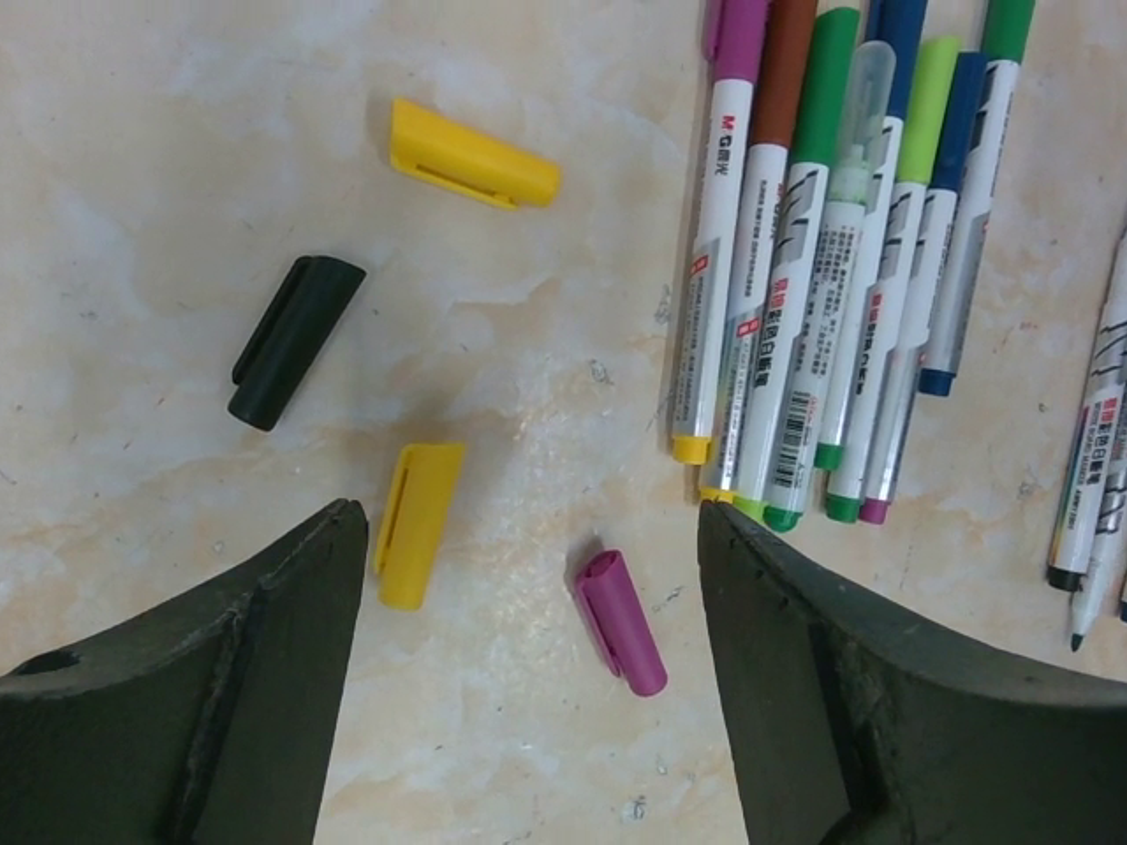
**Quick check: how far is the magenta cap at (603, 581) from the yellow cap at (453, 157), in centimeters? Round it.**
11

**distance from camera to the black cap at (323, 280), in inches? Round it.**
6

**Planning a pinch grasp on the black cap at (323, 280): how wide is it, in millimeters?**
14

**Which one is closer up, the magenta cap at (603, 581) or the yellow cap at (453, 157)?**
yellow cap

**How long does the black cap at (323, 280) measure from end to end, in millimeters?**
40

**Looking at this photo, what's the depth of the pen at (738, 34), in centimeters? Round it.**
19

